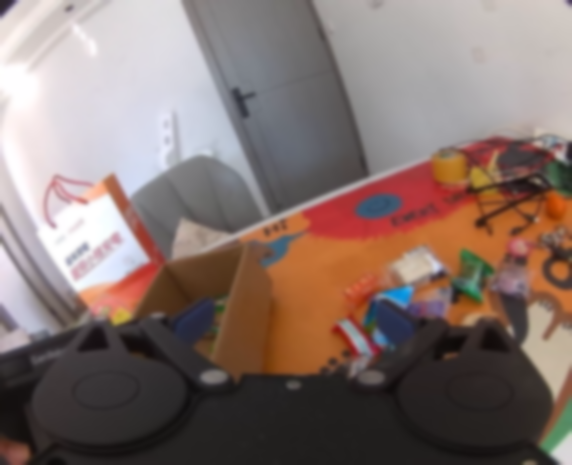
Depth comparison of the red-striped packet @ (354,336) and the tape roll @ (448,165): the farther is the tape roll.
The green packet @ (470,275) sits 10.1 inches from the camera.
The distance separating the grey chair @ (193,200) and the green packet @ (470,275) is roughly 37.0 inches.
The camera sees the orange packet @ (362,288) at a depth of 12.5 inches.
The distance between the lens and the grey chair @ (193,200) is 38.1 inches.
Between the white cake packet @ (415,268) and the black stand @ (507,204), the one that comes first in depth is the white cake packet.
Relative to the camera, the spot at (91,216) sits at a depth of 15.2 inches.
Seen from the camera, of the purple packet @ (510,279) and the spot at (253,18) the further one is the spot at (253,18).
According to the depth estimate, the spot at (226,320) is 9.5 inches from the camera.
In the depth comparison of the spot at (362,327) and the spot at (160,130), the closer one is the spot at (362,327).
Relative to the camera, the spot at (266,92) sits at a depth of 66.0 inches.
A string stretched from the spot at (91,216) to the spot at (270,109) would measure 63.6 inches.
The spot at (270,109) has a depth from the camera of 68.4 inches.
